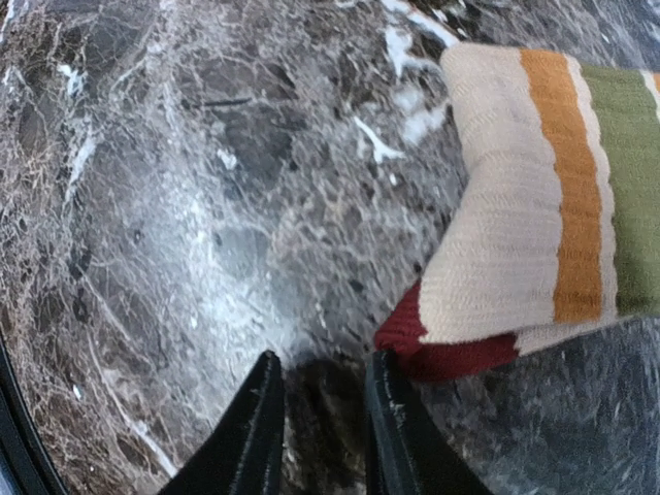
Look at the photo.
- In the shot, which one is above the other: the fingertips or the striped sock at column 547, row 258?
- The striped sock at column 547, row 258.
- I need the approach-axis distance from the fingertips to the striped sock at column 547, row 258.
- Roughly 0.4 inches.
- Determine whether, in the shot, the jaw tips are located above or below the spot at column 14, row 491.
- Above.
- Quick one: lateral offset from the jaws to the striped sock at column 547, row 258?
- Right by 2.1 inches.
